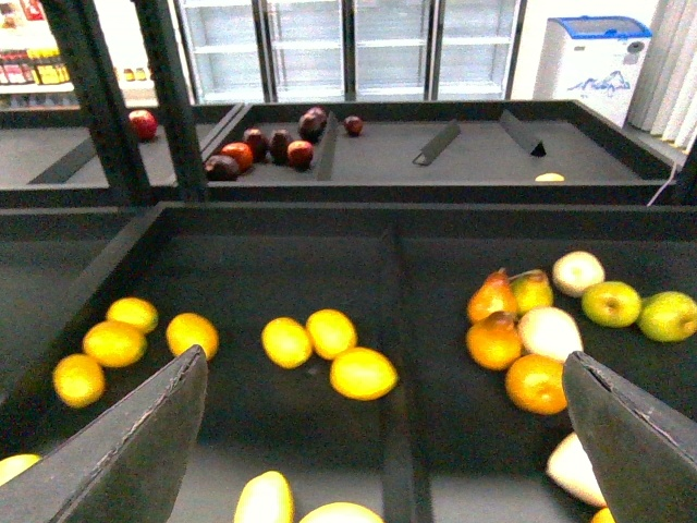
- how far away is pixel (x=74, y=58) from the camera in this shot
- 79.5 cm.
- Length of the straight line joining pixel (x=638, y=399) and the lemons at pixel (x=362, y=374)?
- 49.3 cm.
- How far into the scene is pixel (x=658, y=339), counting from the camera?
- 64.1 cm.
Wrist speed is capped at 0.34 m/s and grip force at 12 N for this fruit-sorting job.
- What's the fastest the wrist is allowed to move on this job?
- The wrist may move at up to 0.34 m/s.
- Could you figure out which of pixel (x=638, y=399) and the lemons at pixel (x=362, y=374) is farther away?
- The lemons at pixel (x=362, y=374).
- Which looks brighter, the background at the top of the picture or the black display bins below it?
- The background at the top is much brighter than the black bins.
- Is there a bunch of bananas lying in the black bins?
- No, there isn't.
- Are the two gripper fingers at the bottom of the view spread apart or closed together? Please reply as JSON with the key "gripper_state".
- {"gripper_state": "spread apart"}
